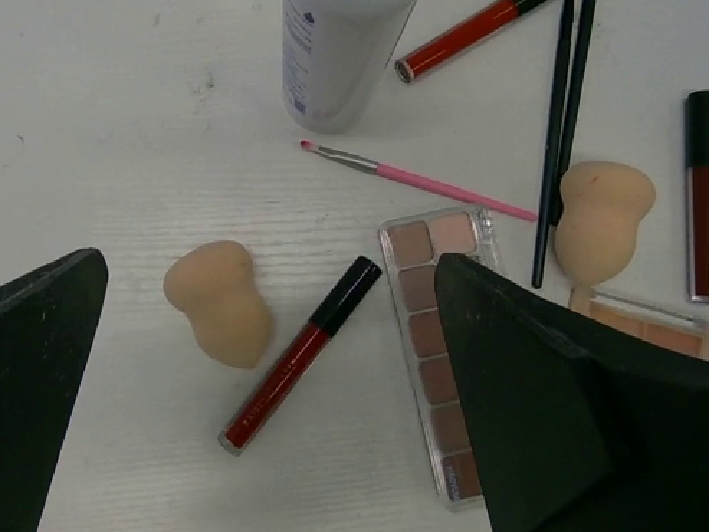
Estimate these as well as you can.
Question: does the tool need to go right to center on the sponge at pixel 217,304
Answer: no

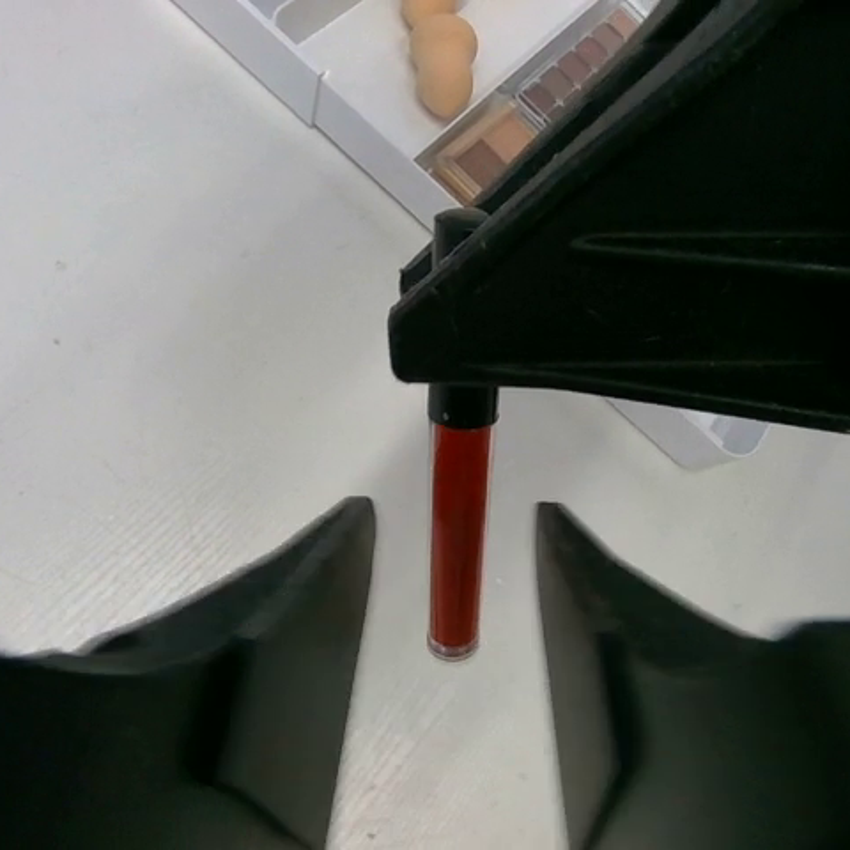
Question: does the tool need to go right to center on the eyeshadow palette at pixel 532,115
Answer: yes

